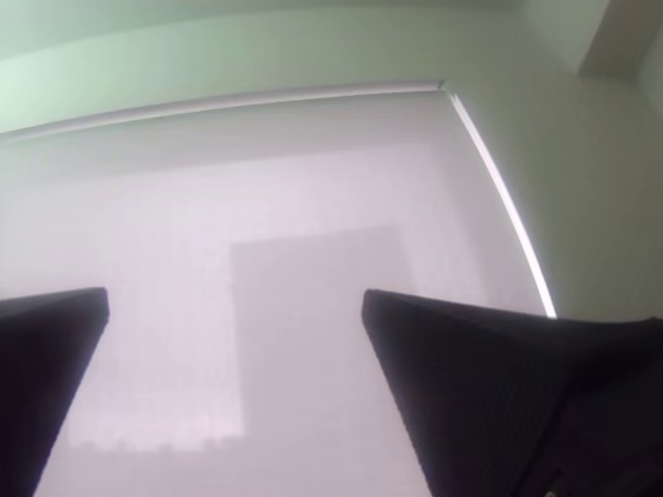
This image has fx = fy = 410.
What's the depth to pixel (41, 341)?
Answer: approximately 61mm
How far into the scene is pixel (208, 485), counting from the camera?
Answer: approximately 560mm
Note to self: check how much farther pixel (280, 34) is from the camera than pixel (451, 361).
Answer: approximately 1014mm
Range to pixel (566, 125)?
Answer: approximately 1058mm
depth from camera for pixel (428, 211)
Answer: approximately 853mm
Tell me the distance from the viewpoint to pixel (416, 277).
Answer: approximately 778mm
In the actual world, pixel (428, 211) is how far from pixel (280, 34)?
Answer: approximately 689mm
